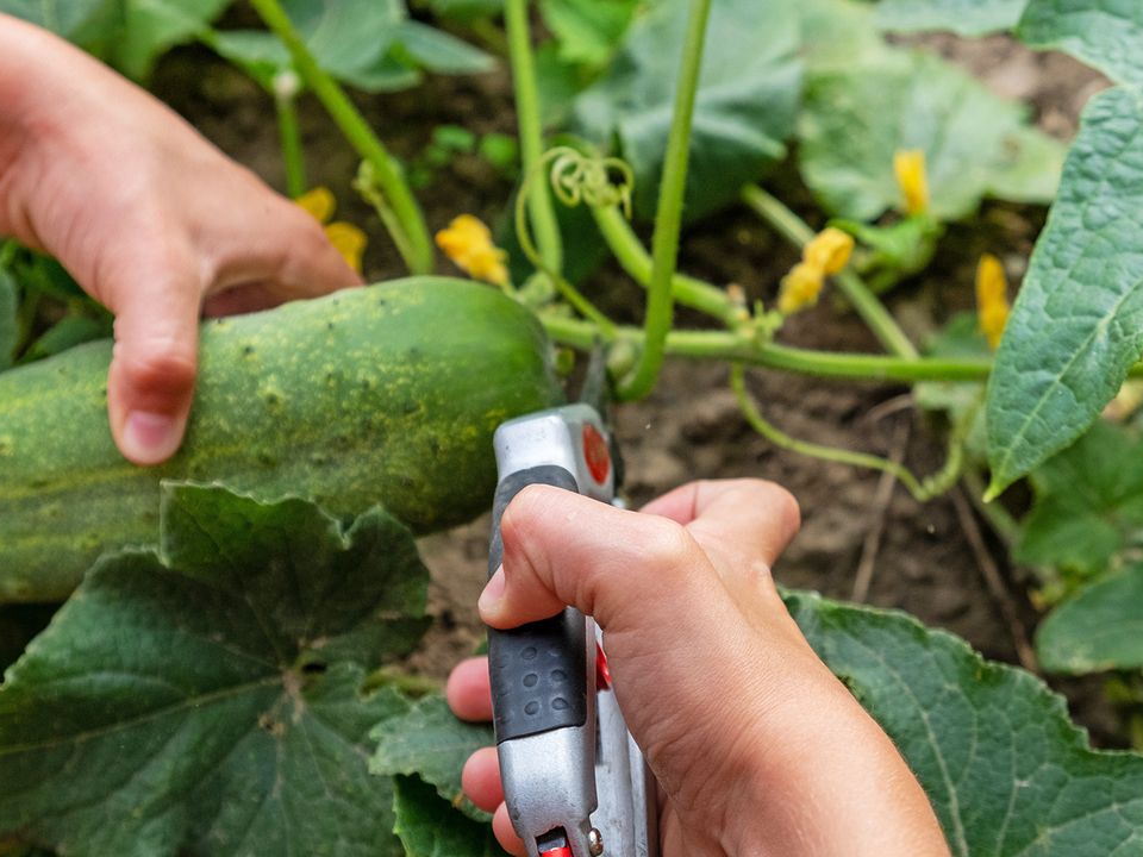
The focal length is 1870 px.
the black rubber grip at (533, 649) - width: 1 inch
